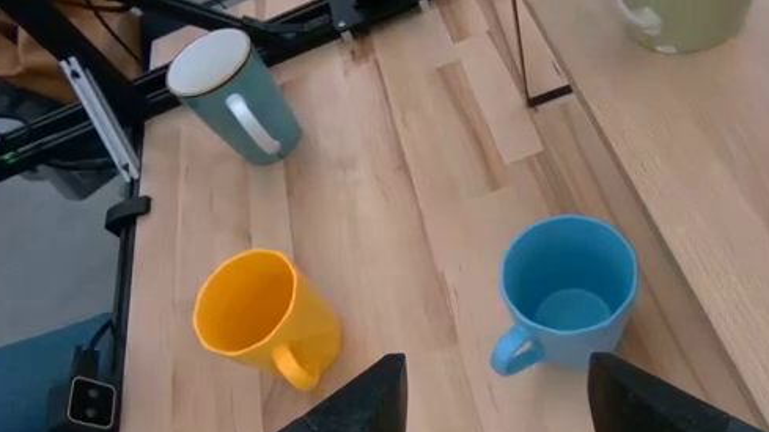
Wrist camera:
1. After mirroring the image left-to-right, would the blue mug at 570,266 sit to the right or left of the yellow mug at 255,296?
left
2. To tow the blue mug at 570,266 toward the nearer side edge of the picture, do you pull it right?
yes
